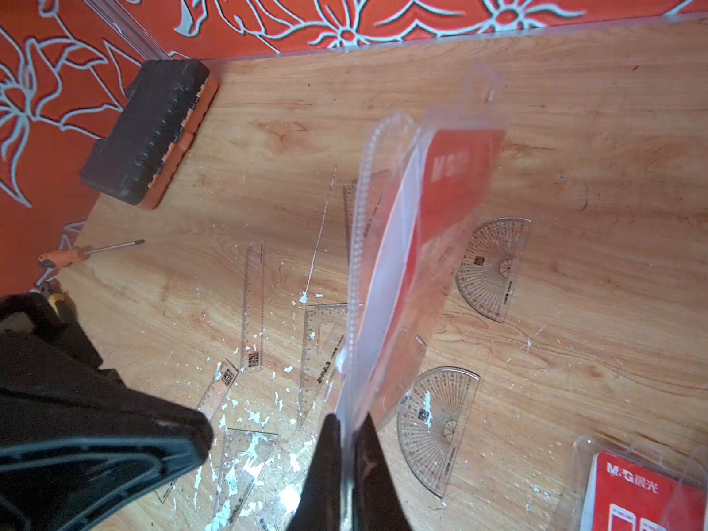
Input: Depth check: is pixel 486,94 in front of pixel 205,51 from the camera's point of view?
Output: yes
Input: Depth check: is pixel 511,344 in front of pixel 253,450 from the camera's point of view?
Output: yes
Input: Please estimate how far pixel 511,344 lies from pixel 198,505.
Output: 37 cm
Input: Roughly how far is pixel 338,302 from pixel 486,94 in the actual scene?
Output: 29 cm
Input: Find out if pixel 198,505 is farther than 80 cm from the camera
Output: no
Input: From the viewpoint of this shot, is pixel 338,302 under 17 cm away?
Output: no
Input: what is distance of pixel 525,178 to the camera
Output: 31 cm
